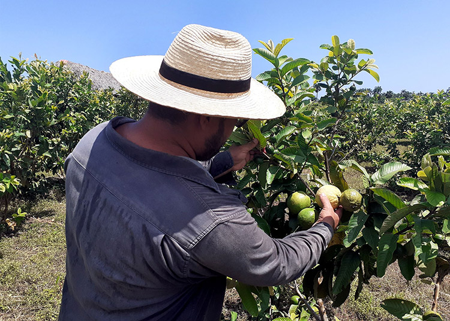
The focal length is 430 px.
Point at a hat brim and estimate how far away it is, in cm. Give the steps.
Pixel: (193, 97)
Endpoints: (110, 71), (283, 113)
Span in the image = √((283 − 110)² + (113 − 71)²) = 178 px
Physical span ≈ 37.9 cm
Depth = focal length × physical span ÷ span in the image = 430 × 37.9 ÷ 178 = 91.6 cm
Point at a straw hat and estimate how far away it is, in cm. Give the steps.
Pixel: (201, 76)
Endpoints: (114, 61), (281, 100)
Span in the image = √((281 − 114)² + (100 − 61)²) = 171 px
Physical span ≈ 35.7 cm
Depth = focal length × physical span ÷ span in the image = 430 × 35.7 ÷ 171 = 89.8 cm
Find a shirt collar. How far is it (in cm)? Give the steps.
Pixel: (159, 158)
Endpoints: (105, 132), (219, 188)
Span in the image = √((219 − 105)² + (188 − 132)²) = 127 px
Physical span ≈ 24.8 cm
Depth = focal length × physical span ÷ span in the image = 430 × 24.8 ÷ 127 = 84.0 cm
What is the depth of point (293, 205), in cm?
115.5
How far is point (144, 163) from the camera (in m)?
0.841
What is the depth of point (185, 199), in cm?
80.4
